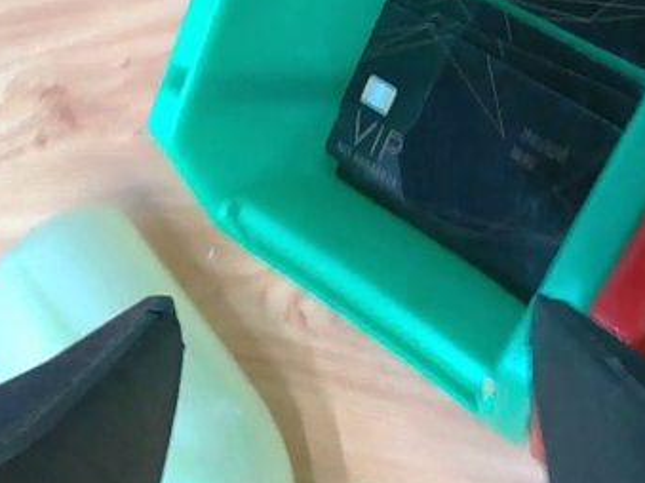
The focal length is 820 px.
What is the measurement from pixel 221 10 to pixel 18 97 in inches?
7.45

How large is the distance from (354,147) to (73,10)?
0.488 feet

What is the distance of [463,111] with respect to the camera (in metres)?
0.249

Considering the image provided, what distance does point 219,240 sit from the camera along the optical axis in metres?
0.315

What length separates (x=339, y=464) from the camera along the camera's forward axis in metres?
0.299

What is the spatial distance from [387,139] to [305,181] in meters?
0.030

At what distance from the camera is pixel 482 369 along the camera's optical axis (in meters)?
0.215

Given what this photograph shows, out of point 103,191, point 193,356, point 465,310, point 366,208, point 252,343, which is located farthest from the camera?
point 103,191

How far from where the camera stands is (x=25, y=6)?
1.168 feet

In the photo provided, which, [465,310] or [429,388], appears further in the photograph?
[429,388]

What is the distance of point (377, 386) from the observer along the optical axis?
0.285 metres

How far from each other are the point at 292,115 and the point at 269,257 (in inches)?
1.81

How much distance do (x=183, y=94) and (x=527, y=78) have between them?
0.099 metres

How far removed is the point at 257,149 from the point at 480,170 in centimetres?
6.9

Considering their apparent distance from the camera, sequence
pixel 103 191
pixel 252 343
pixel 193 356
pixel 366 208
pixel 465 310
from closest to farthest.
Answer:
pixel 465 310
pixel 366 208
pixel 193 356
pixel 252 343
pixel 103 191

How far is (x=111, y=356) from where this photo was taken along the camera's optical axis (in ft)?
0.416

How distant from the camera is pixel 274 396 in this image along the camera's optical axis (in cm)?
31.1

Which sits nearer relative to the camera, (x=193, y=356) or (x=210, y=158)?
(x=210, y=158)

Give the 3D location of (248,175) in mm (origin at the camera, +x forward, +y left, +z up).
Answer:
(256, 23, 21)

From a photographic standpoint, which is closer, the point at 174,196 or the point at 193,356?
the point at 193,356

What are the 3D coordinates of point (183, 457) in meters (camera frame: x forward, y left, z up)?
(0.269, 0.045, -0.070)

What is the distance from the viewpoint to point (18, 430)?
0.095 metres

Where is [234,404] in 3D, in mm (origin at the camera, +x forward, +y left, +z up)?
(282, 30, -56)
